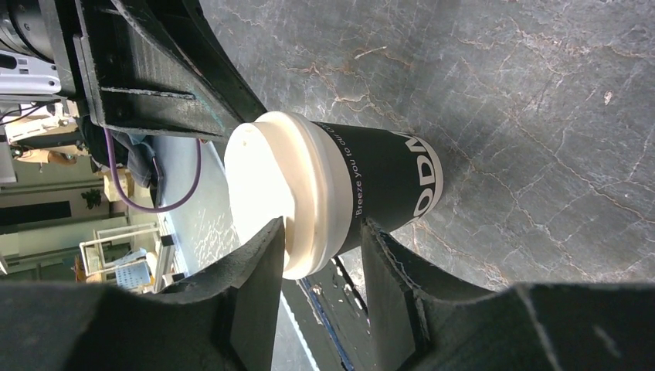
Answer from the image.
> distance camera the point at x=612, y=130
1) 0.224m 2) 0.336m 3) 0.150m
3
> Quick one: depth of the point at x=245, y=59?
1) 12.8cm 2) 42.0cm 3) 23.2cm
2
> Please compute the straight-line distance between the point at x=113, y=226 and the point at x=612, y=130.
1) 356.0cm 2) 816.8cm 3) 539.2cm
3
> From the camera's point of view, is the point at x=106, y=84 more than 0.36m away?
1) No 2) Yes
1
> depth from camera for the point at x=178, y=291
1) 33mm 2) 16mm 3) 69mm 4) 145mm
3
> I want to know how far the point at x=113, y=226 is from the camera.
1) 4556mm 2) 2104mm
1
